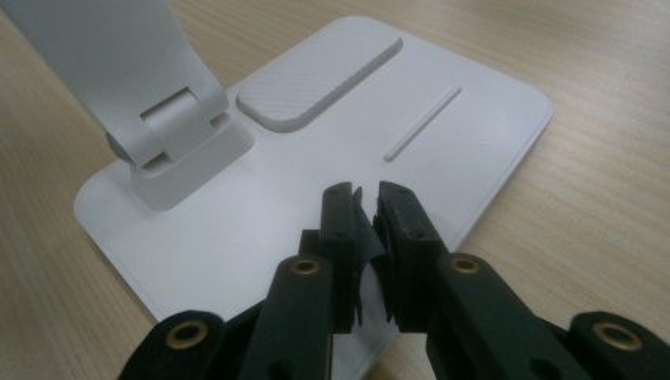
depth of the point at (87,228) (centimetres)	12.0
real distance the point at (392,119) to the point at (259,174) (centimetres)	6.0
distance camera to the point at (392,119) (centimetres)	14.5
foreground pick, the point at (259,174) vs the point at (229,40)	point at (259,174)
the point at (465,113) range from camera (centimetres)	14.6
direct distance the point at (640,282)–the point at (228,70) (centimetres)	21.3
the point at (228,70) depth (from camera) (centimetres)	20.3
